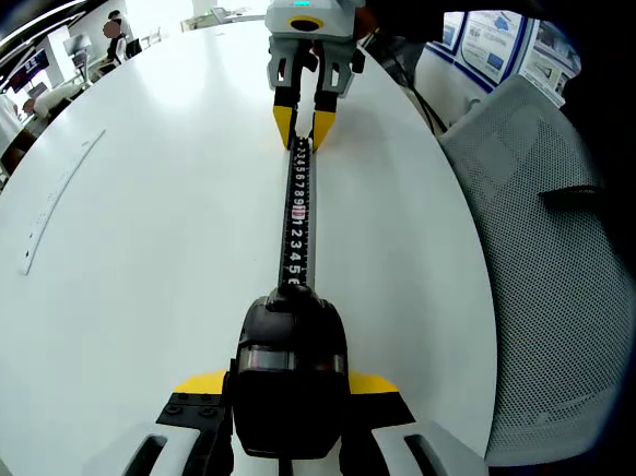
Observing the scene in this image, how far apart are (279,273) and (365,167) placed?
15.1cm

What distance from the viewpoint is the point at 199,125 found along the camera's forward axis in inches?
10.29

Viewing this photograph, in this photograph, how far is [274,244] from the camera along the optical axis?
18.4 cm

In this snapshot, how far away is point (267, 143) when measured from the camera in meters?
0.247

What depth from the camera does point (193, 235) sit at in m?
0.179

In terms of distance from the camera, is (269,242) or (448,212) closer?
(269,242)

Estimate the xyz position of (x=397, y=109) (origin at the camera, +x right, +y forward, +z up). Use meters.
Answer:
(0.139, 0.338, 0.222)

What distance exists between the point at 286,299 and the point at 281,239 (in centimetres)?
10.6

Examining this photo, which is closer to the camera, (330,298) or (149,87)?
(330,298)

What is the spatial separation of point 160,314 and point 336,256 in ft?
0.490

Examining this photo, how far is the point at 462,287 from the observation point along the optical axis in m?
0.187

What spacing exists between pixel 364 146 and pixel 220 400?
0.278 metres

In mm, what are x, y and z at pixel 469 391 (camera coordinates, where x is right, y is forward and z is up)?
(140, 139, -129)

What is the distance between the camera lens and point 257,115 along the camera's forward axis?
27.8cm

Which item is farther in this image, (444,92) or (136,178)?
(444,92)

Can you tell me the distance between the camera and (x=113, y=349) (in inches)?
4.63

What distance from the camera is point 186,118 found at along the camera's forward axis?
0.271 m
